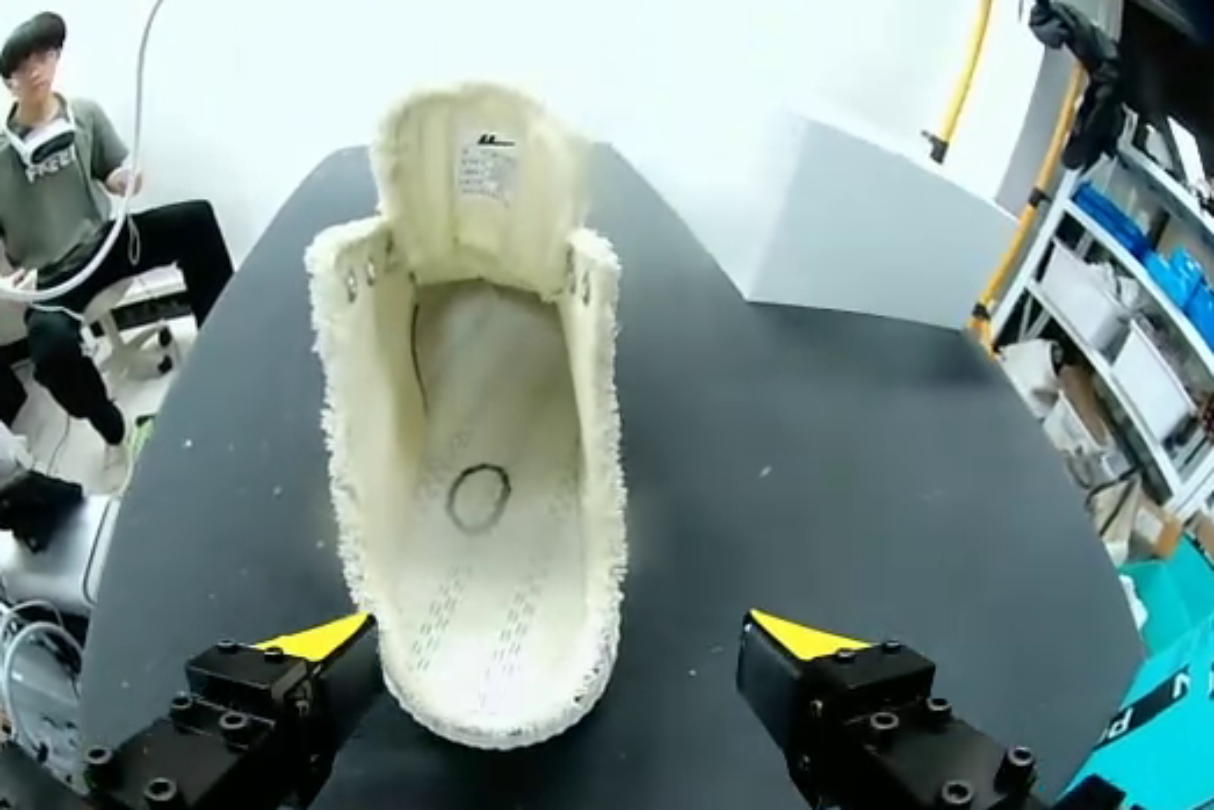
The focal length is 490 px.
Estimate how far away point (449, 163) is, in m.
0.158
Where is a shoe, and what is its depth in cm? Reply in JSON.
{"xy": [479, 444], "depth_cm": 19.5}
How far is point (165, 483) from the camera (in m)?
0.174
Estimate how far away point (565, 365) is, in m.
0.230
